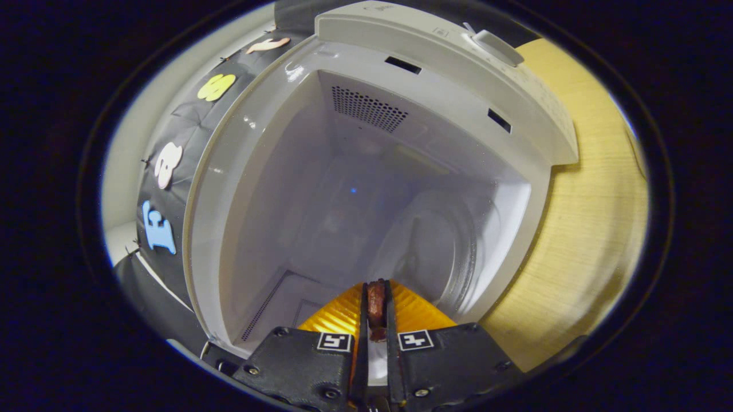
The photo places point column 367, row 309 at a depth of ninety-two millimetres.
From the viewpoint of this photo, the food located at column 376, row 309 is ninety-three millimetres away.
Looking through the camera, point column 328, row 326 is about seventy-two millimetres away.
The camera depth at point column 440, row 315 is eighty millimetres.
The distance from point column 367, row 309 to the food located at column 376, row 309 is six millimetres.
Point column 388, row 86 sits eighty-two millimetres from the camera.
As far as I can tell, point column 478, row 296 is ninety-eight millimetres from the camera.
